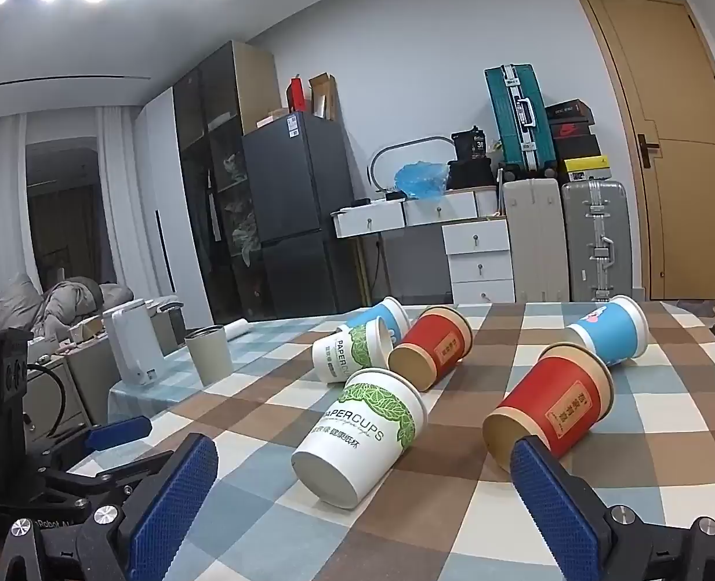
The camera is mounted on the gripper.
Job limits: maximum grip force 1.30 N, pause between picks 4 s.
Input: Determine whether the spot at (x=199, y=406) is positioned farther from the camera than the spot at (x=436, y=171). (Y/N)
Output: N
Input: Depth ordering question: the spot at (x=619, y=165) in front of the spot at (x=163, y=113) relative to the camera? (Y/N)
Output: Y
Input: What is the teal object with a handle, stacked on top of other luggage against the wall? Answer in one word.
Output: Suitcase
Input: is the spot at (x=217, y=111) behind the red cup at (x=551, y=410) depth-wise
(Y/N)
Output: Y
Input: Distance to the spot at (x=243, y=277) exceeds distance to the spot at (x=486, y=252) by how much, in cm?
Output: roughly 149 centimeters
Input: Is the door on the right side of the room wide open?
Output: No, the door is closed.
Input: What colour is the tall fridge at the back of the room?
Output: The fridge is dark grey.
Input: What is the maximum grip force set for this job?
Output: The maximum grip force is 1.30 N.
